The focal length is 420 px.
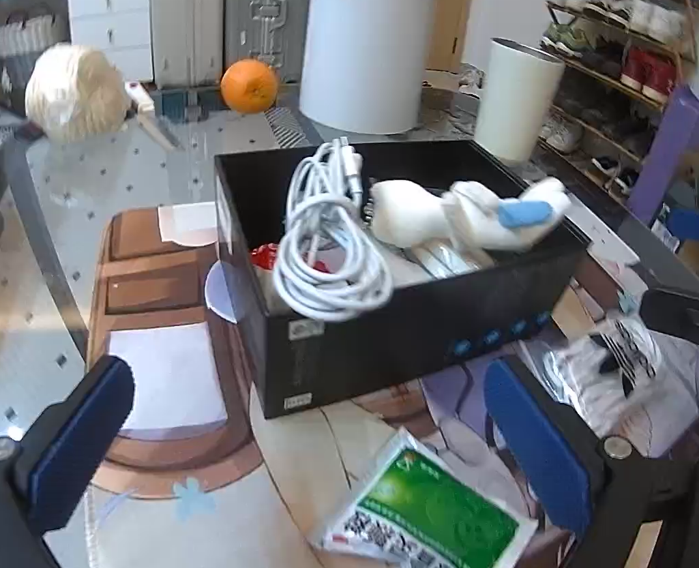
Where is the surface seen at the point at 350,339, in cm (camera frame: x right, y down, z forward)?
(0.0, 2.1, 16.1)

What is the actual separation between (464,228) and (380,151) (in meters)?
0.080

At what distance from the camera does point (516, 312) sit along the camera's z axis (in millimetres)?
209

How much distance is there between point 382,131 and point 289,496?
38.9 centimetres

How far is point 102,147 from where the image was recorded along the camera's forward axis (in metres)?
0.347

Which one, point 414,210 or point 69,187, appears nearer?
point 414,210

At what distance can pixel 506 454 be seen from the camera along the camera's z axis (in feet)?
0.612

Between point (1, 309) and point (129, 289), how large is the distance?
92 millimetres

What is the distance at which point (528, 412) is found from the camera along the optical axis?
90 millimetres

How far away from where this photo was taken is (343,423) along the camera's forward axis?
190mm

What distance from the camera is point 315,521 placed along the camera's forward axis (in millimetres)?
154

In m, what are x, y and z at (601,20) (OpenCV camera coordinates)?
(0.974, -0.927, 1.119)

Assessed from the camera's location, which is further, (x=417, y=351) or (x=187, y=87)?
(x=187, y=87)

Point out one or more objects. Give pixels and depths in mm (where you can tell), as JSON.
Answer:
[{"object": "printed anime-pattern table mat", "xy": [191, 527], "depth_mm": 141}, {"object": "coiled white charging cable", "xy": [327, 241]}, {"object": "black rectangular storage box", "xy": [423, 322], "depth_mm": 174}, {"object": "green-and-white sachet", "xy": [426, 520], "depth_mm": 147}]

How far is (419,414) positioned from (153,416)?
0.417 ft

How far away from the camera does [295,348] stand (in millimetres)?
151

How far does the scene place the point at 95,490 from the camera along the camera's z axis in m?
0.140

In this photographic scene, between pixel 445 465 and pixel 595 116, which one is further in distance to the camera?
pixel 595 116
